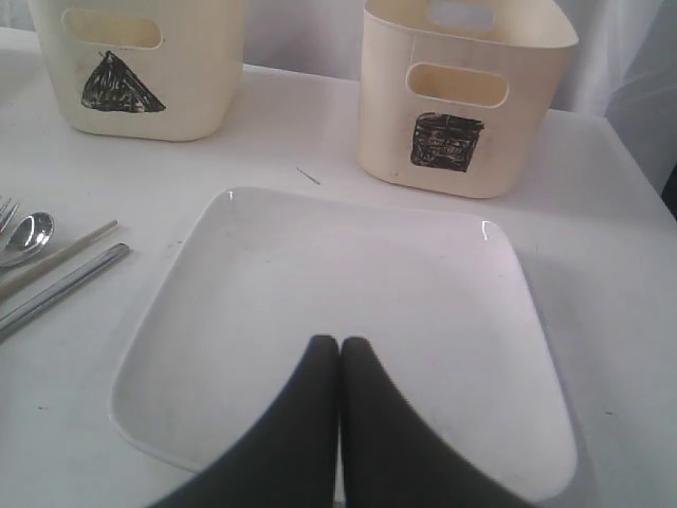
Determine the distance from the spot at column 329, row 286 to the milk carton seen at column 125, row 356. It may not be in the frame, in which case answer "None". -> None
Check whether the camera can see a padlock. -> no
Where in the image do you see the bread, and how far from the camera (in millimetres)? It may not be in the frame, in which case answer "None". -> None
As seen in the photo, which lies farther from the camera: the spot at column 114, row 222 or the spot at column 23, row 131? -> the spot at column 23, row 131
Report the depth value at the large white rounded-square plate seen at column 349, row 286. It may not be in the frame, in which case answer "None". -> about 389 millimeters
